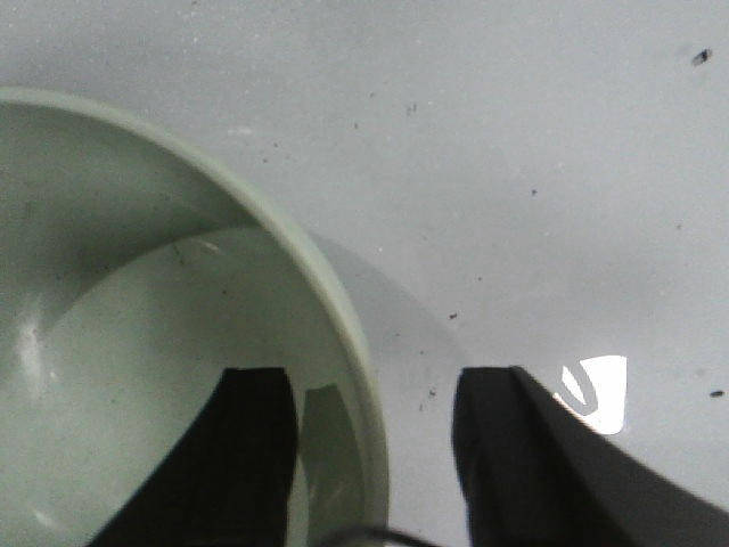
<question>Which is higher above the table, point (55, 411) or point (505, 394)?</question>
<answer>point (505, 394)</answer>
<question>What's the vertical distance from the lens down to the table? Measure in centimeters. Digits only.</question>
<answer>15.0</answer>
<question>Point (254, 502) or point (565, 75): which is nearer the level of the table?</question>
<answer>point (565, 75)</answer>
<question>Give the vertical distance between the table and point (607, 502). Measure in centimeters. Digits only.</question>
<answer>8.3</answer>
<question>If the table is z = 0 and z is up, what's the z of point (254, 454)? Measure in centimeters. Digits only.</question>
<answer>7.3</answer>
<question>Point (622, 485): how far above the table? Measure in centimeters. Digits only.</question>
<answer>7.9</answer>
